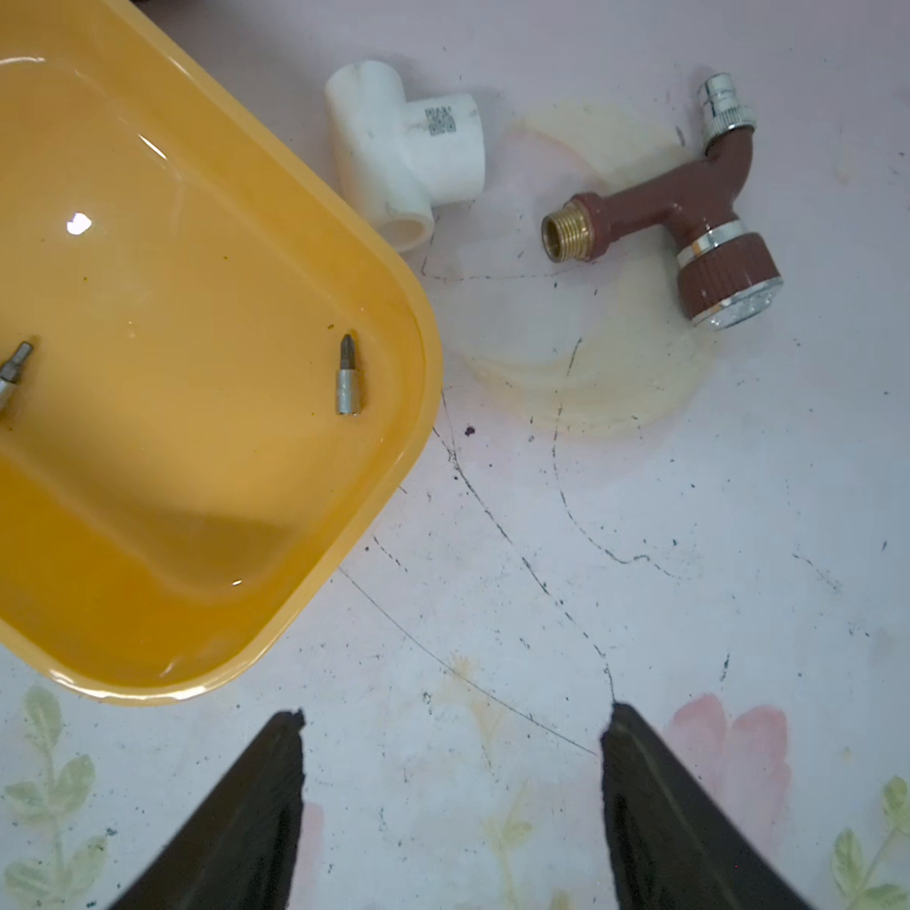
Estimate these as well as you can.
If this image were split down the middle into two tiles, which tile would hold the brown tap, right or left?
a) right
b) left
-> a) right
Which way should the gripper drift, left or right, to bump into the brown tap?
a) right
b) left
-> a) right
